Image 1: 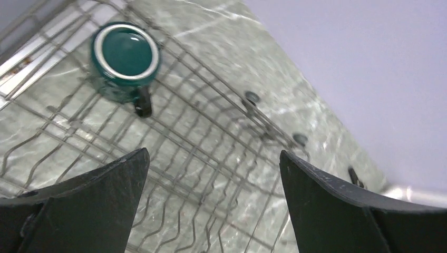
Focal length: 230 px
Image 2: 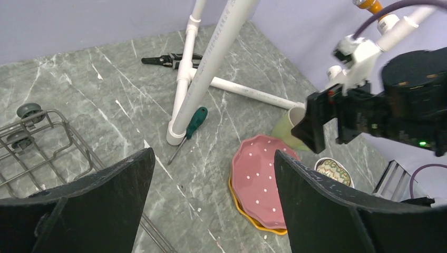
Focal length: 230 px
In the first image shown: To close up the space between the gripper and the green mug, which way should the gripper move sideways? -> Left
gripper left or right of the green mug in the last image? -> Left
